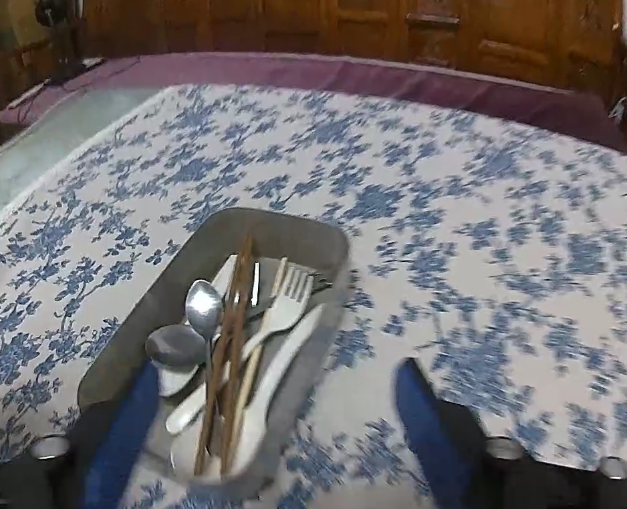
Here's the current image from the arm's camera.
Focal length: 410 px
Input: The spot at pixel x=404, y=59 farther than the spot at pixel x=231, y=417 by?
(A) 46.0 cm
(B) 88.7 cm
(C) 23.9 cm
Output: B
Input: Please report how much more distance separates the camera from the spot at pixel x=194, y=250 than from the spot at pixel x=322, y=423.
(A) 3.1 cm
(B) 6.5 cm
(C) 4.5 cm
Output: B
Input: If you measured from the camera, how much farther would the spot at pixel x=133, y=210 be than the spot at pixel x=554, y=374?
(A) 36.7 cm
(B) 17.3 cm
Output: B
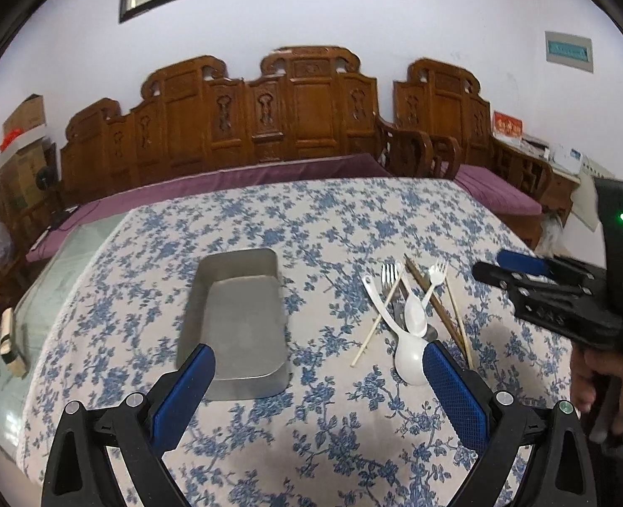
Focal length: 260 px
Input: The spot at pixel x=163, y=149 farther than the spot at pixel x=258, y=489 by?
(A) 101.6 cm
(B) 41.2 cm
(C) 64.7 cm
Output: A
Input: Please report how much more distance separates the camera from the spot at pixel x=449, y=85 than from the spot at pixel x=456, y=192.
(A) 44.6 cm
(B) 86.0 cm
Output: A
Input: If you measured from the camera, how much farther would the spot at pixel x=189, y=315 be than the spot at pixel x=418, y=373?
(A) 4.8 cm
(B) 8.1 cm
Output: A
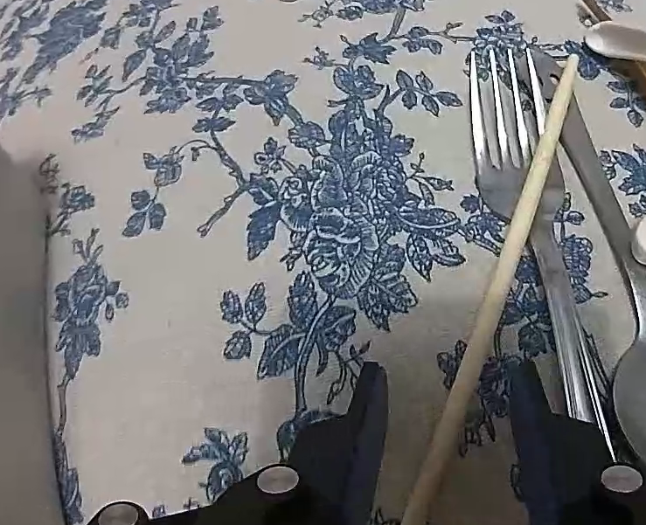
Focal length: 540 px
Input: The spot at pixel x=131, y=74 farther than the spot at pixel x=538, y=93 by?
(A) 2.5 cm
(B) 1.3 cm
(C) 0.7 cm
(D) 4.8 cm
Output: D
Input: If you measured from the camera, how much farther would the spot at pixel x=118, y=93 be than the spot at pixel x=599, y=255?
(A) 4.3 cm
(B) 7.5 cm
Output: B
